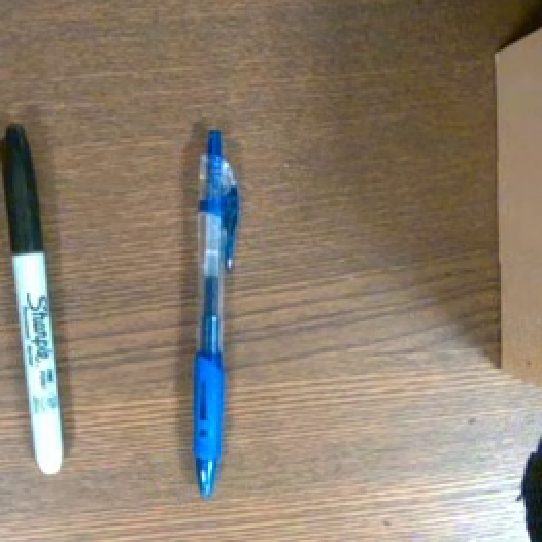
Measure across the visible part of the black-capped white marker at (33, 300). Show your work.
Actual span ≈ 13.7 cm
Opposite edges: (13, 124), (53, 472)
Span in the image = √((53 - 13)² + (472 - 124)²) = 350 px
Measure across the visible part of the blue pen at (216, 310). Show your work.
Actual span ≈ 14.5 cm
Opposite edges: (211, 495), (221, 133)
Span in the image = √((221 - 211)² + (495 - 133)²) = 362 px
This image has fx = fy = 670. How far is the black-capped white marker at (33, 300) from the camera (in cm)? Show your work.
Distance = focal length × actual span / span in the image = 670 × 13.7 / 350 = 26.2 cm
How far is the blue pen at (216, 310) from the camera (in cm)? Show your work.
Distance = focal length × actual span / span in the image = 670 × 14.5 / 362 = 26.8 cm
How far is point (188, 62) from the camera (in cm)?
27.3
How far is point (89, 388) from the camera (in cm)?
26.8
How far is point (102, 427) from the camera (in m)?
0.27
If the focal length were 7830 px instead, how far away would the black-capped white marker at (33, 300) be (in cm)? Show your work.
Distance = focal length × actual span / span in the image = 7830 × 13.7 / 350 = 306.5 cm
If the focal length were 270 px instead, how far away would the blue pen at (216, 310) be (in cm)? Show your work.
Distance = focal length × actual span / span in the image = 270 × 14.5 / 362 = 10.8 cm
